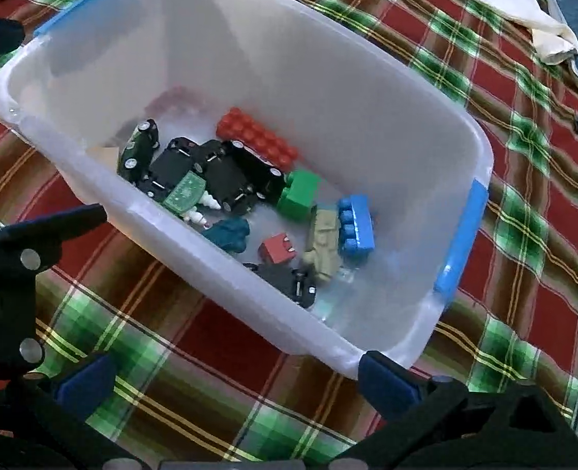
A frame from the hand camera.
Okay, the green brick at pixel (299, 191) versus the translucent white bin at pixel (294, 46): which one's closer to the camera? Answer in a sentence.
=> The green brick at pixel (299, 191) and the translucent white bin at pixel (294, 46) differ in depth, and the closer of them is the translucent white bin.
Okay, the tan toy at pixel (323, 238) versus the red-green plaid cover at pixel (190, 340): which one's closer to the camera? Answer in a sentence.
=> The tan toy at pixel (323, 238) and the red-green plaid cover at pixel (190, 340) differ in depth, and the closer of them is the red-green plaid cover.
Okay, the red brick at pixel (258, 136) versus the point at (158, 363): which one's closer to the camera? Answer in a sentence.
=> The red brick at pixel (258, 136) and the point at (158, 363) differ in depth, and the closer of them is the point at (158, 363).
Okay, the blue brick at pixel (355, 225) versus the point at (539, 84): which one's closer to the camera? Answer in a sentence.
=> The blue brick at pixel (355, 225) and the point at (539, 84) differ in depth, and the closer of them is the blue brick at pixel (355, 225).
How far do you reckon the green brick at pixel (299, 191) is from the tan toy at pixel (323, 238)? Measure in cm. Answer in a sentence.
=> The vector from the green brick at pixel (299, 191) to the tan toy at pixel (323, 238) has a length of 4.0cm.
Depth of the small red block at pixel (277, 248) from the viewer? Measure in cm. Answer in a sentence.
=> The small red block at pixel (277, 248) has a depth from the camera of 28.0cm.
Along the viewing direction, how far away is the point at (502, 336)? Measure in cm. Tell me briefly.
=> The point at (502, 336) is at a depth of 32.2cm.
